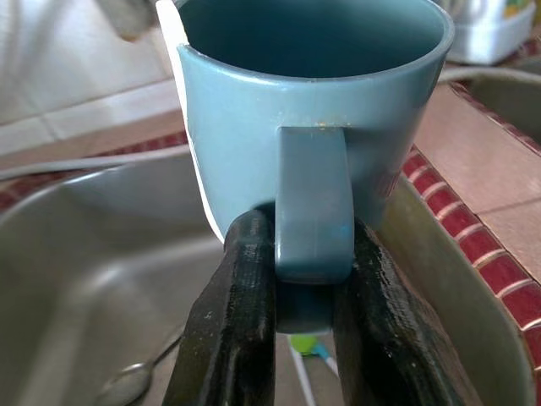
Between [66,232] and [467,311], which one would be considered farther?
[66,232]

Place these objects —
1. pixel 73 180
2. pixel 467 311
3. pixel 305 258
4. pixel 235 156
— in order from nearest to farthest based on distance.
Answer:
1. pixel 305 258
2. pixel 235 156
3. pixel 467 311
4. pixel 73 180

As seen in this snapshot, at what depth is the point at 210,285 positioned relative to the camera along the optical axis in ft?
0.226

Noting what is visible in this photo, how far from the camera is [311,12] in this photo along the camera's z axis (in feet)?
0.445

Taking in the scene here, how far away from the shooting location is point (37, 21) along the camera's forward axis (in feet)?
1.128

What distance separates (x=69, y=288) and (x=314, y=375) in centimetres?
29.5

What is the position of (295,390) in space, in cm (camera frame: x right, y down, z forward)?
(2.0, 16.8, 29.9)

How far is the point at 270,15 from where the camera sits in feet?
0.445

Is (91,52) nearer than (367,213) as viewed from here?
No

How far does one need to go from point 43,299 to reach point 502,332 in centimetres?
42.0

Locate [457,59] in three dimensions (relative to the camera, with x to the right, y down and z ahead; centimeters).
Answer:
(18.3, -14.2, 33.3)

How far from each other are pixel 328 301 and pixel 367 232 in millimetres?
19

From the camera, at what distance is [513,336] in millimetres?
152

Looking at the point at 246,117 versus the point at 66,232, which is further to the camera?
the point at 66,232

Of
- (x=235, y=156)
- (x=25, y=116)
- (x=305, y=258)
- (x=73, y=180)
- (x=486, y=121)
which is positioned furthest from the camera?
(x=25, y=116)

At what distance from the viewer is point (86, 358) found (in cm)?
36.2

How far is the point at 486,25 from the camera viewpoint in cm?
30.6

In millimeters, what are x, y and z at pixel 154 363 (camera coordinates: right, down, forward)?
(-123, 167, 348)

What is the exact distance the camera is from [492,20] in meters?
0.302

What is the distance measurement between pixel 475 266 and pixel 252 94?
0.162 meters

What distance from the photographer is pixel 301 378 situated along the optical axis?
30.5 centimetres

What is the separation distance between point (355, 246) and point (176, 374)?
0.043 meters

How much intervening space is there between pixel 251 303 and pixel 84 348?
39.7 centimetres
